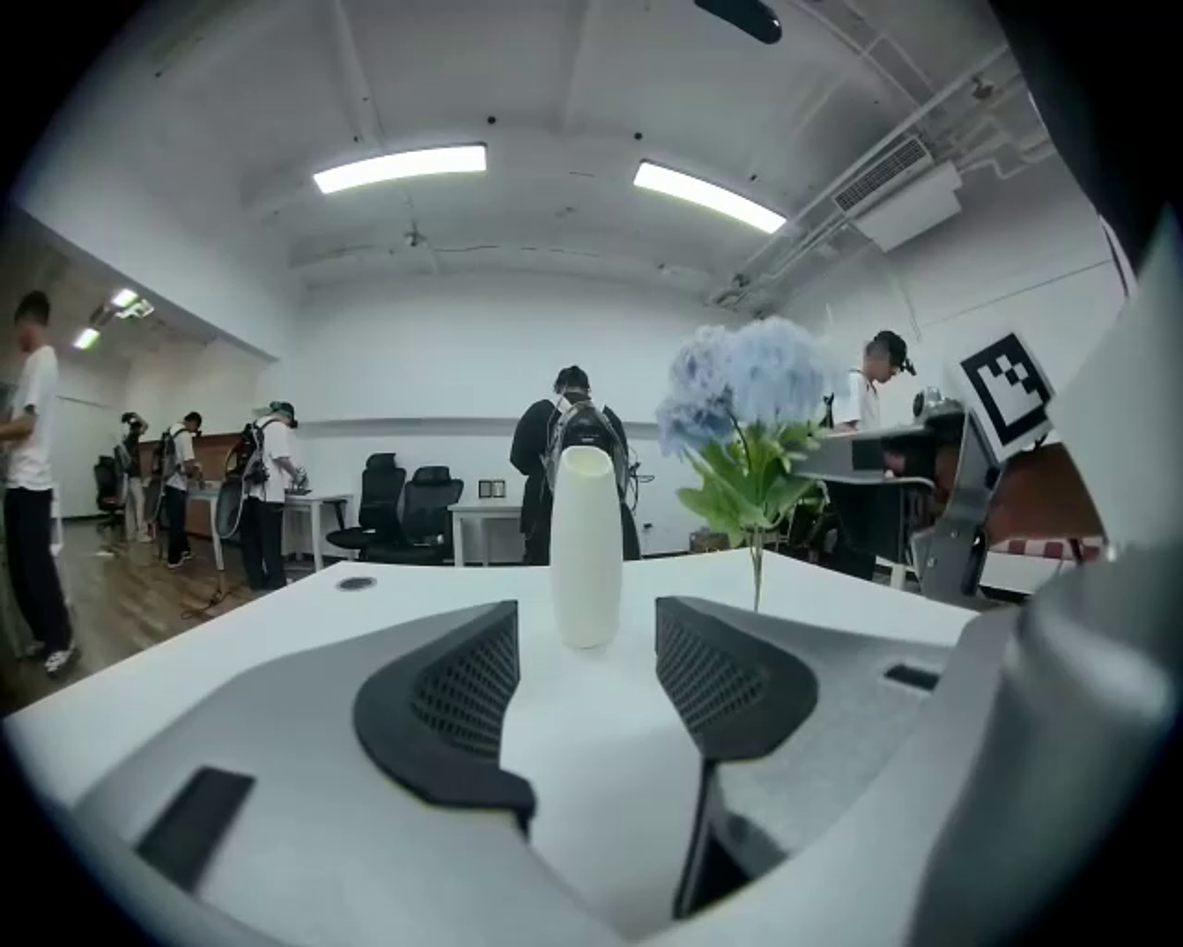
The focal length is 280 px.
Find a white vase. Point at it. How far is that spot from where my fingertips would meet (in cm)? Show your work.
Where the fingertips would meet: pixel (608, 599), depth ≈ 11.0 cm
White vase: pixel (585, 520), depth ≈ 24.5 cm
Ahead = object depth - fingertip depth = 24.5 - 11.0 = 13.5 cm
Right of the fingertips ≈ -1.2 cm
Down from the fingertips ≈ -0.9 cm
Straight-line distance = sqrt(ahead^2 + right^2 + down^2) = sqrt(13.5^2 + (-1.2)^2 + (-0.9)^2) = 13.6 cm
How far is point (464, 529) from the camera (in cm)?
251.3
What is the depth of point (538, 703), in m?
0.172
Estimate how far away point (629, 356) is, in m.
2.711
